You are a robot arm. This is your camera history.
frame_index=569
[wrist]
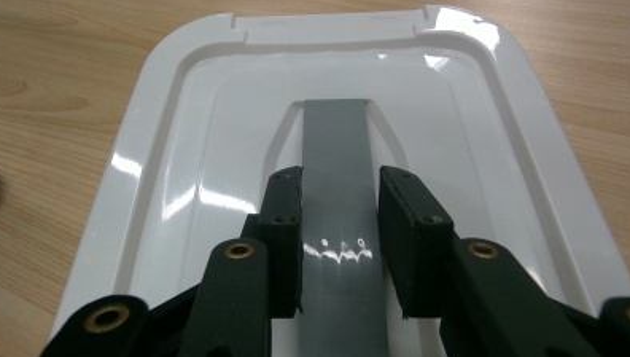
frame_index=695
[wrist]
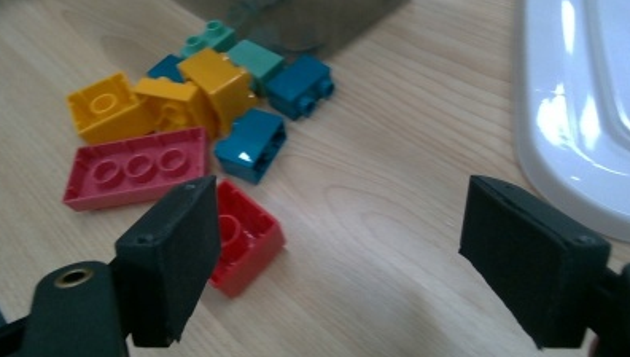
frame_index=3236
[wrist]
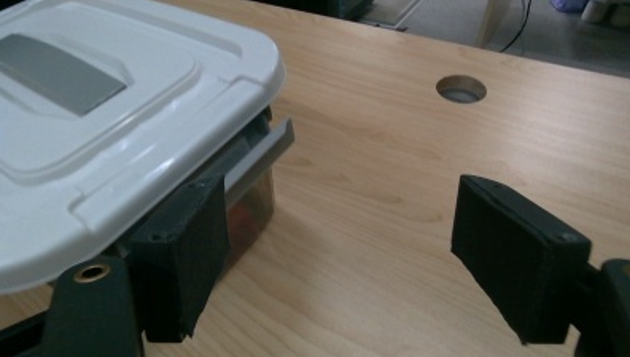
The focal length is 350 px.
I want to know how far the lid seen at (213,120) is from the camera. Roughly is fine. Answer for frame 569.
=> About 0.15 meters
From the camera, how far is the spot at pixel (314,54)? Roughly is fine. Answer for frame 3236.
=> About 0.42 meters
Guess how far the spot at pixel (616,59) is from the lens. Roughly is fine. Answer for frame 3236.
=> About 1.46 meters
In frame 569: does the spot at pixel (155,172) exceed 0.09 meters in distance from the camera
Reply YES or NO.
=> YES
